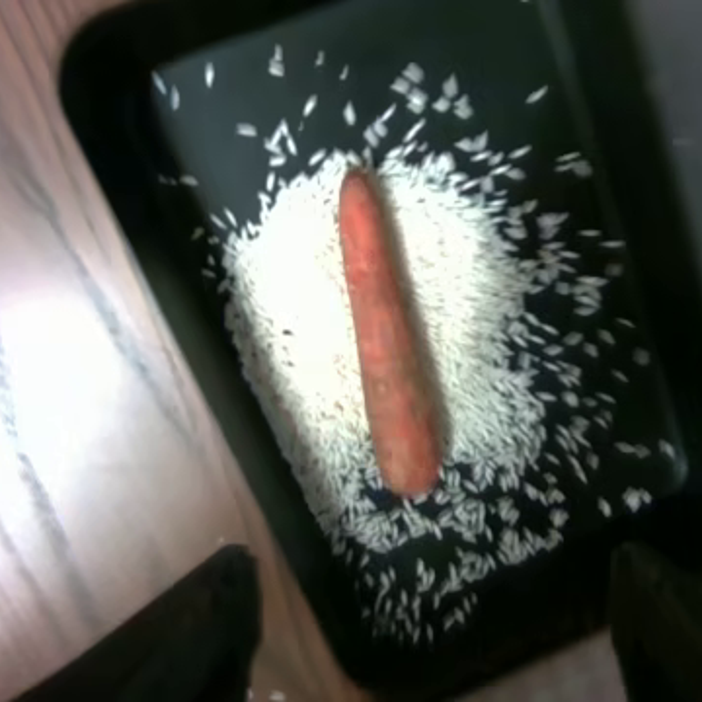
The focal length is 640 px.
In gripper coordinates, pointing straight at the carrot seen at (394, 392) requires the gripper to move down.
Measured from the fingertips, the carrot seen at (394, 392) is 14.9 cm away.
